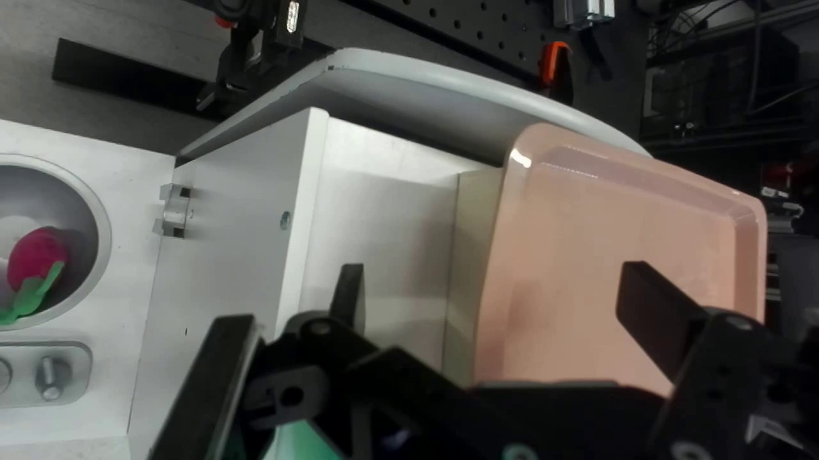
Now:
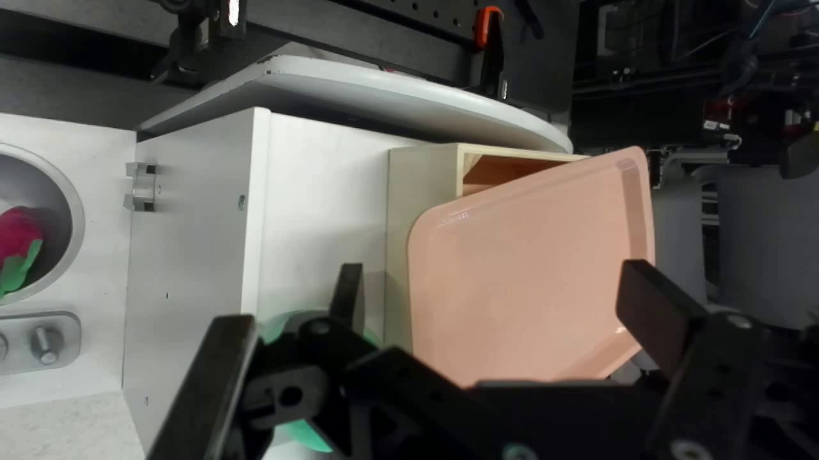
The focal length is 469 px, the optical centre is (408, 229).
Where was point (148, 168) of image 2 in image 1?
[183, 191]
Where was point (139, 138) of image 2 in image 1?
[178, 163]
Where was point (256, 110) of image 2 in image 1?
[312, 110]
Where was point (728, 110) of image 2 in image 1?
[787, 177]
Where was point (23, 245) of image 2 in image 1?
[45, 266]
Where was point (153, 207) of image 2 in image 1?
[183, 233]
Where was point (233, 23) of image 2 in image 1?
[290, 30]
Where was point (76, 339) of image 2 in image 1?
[85, 374]
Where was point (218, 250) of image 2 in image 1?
[249, 278]
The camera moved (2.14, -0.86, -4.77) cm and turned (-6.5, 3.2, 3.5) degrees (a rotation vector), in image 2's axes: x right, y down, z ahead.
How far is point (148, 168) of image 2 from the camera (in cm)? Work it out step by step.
Match in image 1: (183, 191)
Lens distortion: small
Corrected for the turn = (183, 191) rotated by (6.5, -3.2, -3.5) degrees = (143, 150)
Shift in y = 150 − 168 = -18 px
Pixels from centre = 150 − 229 = -79 px
Depth = (focal length × move down − pixels from centre × move ahead) / shift = (469 × (-0.86) − (-79) × (-4.77)) / (-18) = (-403.34 − 376.83) / (-18) = -780.17 / (-18) = 43.3 cm
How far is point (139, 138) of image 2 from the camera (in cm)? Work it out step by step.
Match in image 1: (178, 163)
Lens distortion: small
Corrected for the turn = (178, 163) rotated by (6.5, -3.2, -3.5) degrees = (134, 121)
Shift in y = 121 − 138 = -17 px
Pixels from centre = 121 − 229 = -108 px
Depth = (focal length × move down − pixels from centre × move ahead) / shift = (469 × (-0.86) − (-108) × (-4.77)) / (-17) = (-403.34 − 515.16) / (-17) = -918.5 / (-17) = 54.0 cm
